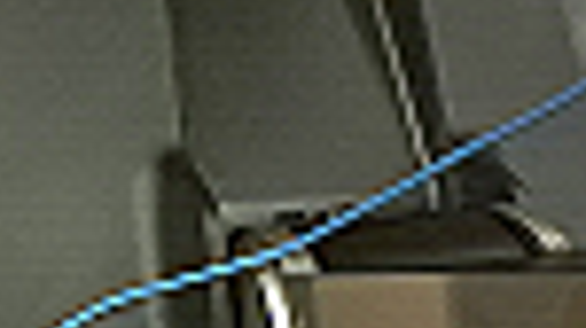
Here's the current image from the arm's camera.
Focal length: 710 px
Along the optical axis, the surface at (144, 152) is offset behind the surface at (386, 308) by 9 centimeters.
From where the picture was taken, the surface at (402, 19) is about 55 centimeters away.
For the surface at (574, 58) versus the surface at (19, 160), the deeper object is the surface at (574, 58).
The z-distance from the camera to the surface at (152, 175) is 41 centimeters.
